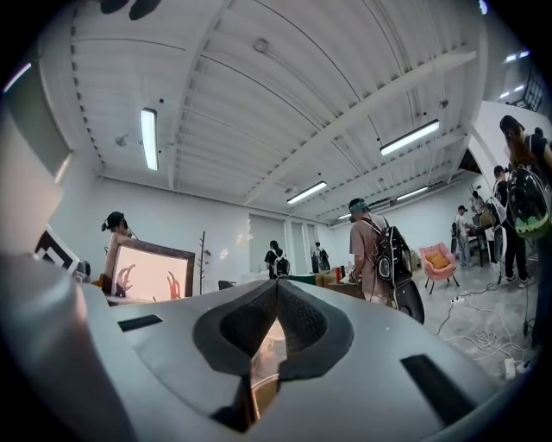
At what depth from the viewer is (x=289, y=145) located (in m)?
2.029

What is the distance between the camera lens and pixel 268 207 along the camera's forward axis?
13.827ft

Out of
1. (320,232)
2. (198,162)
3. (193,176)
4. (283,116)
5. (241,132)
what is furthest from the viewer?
(320,232)

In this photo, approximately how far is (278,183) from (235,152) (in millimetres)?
1306

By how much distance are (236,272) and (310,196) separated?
9.835ft

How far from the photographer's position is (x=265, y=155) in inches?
87.92

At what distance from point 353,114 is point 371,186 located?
2.808 m

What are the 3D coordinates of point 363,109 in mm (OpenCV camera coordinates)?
(1116, -1389, 1209)

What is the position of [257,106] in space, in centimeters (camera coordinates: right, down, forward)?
(-24.5, -139.5, 135.4)

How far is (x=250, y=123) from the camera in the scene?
1.591 meters

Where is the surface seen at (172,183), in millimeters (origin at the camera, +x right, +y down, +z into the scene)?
(-2318, -747, 2418)

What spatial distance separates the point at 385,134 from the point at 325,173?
1487 mm

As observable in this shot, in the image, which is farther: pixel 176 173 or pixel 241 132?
pixel 176 173

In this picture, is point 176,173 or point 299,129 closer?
point 299,129

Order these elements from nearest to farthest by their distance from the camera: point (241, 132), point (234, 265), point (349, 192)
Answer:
point (241, 132) → point (234, 265) → point (349, 192)

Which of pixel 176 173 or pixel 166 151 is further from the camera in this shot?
pixel 176 173

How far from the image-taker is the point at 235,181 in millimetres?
2924

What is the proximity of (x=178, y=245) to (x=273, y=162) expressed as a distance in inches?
106.71

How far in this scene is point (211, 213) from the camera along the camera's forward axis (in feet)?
10.526

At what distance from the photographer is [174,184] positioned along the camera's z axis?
8.344 feet

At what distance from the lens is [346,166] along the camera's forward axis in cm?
255.8

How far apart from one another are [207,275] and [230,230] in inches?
51.85

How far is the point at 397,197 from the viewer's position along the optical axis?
3532 mm
